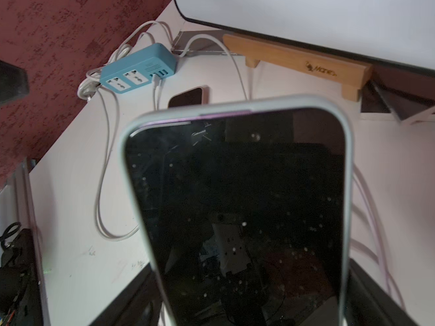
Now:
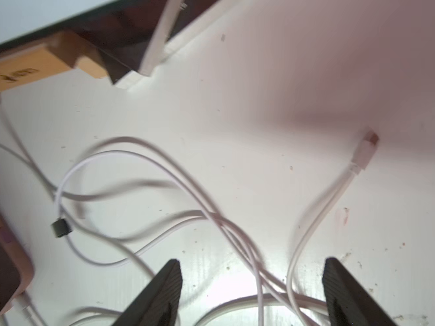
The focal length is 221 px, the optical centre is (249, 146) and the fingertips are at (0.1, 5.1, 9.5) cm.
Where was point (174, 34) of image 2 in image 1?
out of view
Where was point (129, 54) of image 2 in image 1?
[402, 104]
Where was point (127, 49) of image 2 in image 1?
[404, 100]
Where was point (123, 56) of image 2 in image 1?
[395, 103]
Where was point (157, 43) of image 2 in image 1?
[430, 110]
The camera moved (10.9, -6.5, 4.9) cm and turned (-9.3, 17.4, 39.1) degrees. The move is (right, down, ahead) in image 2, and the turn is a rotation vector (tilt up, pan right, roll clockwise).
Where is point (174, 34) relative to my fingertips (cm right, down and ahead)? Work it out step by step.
Same point in image 1: out of view, so can't triangulate
Estimated depth: about 17.9 cm
Right of the camera: about -6.0 cm
Down from the camera: about -8.4 cm
Offset = (right, down, depth) - fingertips = (-6.0, -8.4, 17.9) - (0.1, 5.1, 9.5) = (-6.1, -13.5, 8.4) cm
Between the fingers? no
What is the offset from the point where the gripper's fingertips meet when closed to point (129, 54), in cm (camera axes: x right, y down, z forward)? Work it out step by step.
Same point in image 1: (402, 104)
Lens distortion: small
Without the rotation = (402, 104) rotated by (9.3, -17.4, -39.1) degrees = (263, 12)
Disparity in x = 263 - 129 = 134 px
Pixels from centre = 263 - 249 = 14 px
Depth = (focal length * move right - pixels from centre * move ahead) / disparity = (221 * 10.9 - 14 * 4.9) / 134 = (2408.9 - 68.6) / 134 = 2340.3 / 134 = 17.5 cm
Right of the camera: about -9.5 cm
Down from the camera: about -6.8 cm
Offset = (right, down, depth) - fingertips = (-9.5, -6.8, 17.5) - (0.1, 5.1, 9.5) = (-9.6, -11.9, 8.0) cm
Between the fingers? no
